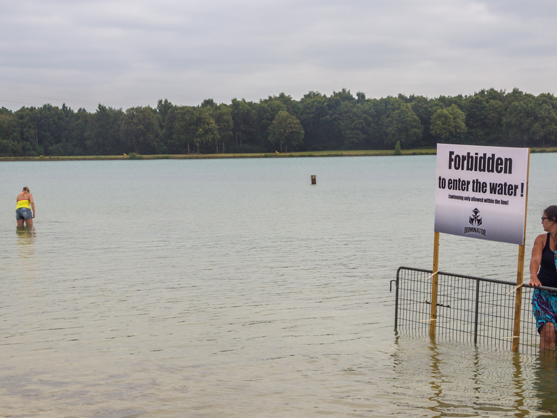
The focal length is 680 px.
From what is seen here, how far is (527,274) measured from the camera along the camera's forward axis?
46.1 ft

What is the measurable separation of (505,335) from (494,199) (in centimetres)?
282

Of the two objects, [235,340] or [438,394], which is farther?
[235,340]

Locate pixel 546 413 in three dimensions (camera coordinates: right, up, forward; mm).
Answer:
(2622, -2002, 6812)

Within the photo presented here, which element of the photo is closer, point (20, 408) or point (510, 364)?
point (20, 408)

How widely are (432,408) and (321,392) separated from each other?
1.19m

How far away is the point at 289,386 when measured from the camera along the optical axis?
764 cm

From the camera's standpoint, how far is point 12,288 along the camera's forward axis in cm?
1348

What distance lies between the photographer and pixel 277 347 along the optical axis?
30.3 feet

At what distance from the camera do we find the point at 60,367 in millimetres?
8258

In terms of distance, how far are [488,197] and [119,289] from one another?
7.93m

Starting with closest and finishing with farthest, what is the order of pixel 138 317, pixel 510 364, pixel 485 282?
1. pixel 510 364
2. pixel 138 317
3. pixel 485 282

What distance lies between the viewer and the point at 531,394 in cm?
730

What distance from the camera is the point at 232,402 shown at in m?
7.15

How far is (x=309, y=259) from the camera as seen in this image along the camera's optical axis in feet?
56.8

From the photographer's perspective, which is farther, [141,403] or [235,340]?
[235,340]

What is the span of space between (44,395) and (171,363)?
1713mm

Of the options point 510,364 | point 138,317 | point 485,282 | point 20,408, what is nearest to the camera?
point 20,408

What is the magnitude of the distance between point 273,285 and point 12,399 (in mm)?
7214

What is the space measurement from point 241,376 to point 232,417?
126cm

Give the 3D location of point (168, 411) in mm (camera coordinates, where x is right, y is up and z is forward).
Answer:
(-1117, -2053, 6891)

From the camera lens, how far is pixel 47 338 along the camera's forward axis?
9666mm

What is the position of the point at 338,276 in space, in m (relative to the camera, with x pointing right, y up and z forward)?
(1.28, -1.45, 14.66)
